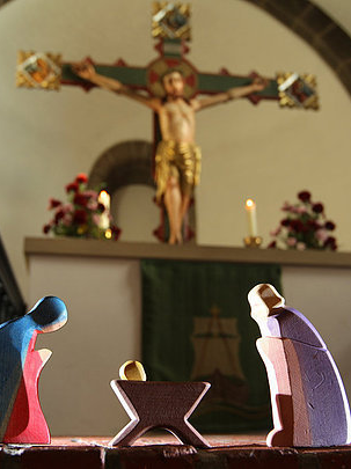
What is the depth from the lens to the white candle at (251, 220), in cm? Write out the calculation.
Edges: (249, 198), (253, 237)
Actual span across the line of sight ≈ 26.4 cm
Span in the image = √((253 - 249)² + (237 - 198)²) = 39 px
Focal length ≈ 600 px
Distance from the camera = focal length · actual span / span in the image = 600 · 26.4 / 39 = 406.2 cm
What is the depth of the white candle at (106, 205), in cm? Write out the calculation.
Edges: (104, 190), (104, 229)
Actual span across the line of sight ≈ 25.5 cm
Span in the image = 229 - 190 = 39 px
Distance from the camera = focal length · actual span / span in the image = 600 · 25.5 / 39 = 392.3 cm
